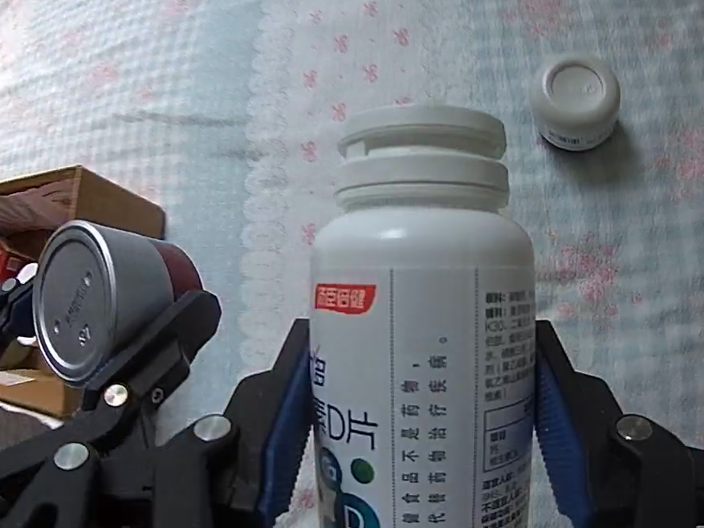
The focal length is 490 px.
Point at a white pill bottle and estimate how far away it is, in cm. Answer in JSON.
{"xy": [419, 278], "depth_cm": 8.4}
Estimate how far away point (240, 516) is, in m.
0.06
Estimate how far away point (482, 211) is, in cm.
9.3
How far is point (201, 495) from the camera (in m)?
0.06
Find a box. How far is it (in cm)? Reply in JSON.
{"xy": [22, 213], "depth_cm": 33.9}
